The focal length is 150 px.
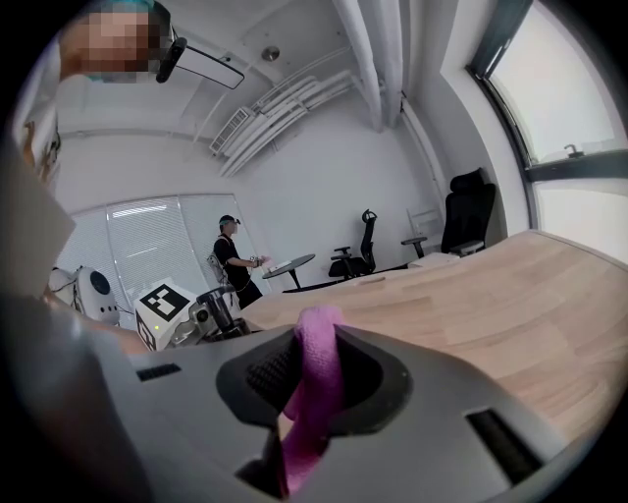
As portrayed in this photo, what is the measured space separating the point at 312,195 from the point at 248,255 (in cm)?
158.1

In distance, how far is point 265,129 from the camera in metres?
1.77

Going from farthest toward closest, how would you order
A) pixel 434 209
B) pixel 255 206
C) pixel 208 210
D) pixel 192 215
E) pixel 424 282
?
1. pixel 255 206
2. pixel 208 210
3. pixel 192 215
4. pixel 434 209
5. pixel 424 282

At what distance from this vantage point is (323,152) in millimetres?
1984

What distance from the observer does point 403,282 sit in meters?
0.42

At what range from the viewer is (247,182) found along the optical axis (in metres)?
2.68

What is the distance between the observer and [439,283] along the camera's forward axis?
324 mm

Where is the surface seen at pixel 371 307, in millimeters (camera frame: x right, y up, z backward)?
(145, -151, -374)

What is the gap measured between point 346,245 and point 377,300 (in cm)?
184.1

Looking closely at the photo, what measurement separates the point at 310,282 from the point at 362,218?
1.45 m

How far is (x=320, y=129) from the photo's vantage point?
6.223 feet

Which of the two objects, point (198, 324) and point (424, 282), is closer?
point (198, 324)

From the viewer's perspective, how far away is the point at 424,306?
280mm

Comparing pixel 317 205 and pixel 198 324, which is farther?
pixel 317 205

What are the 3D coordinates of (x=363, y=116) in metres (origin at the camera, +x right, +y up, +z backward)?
(0.640, 1.891, -1.599)

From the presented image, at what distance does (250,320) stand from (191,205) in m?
2.35

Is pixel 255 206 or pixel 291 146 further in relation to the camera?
pixel 255 206

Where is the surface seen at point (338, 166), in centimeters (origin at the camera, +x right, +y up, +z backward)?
(29.2, 122.4, -195.8)

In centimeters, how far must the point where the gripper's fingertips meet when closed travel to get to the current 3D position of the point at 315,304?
44.3

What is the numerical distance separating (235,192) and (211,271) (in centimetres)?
160.1

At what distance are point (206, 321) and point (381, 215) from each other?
2087mm

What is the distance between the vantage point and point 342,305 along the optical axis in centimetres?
44.4

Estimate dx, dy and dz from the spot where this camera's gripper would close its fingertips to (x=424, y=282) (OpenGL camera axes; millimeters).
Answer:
(310, -36, -258)

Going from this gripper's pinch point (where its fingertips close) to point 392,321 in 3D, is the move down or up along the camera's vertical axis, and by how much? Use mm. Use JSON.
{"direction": "down", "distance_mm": 101}

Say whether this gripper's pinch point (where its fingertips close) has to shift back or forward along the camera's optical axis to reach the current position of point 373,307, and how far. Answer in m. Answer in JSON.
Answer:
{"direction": "forward", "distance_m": 0.260}

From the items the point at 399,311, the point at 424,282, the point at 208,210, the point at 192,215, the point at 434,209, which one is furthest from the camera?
the point at 208,210

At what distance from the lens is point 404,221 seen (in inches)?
70.01
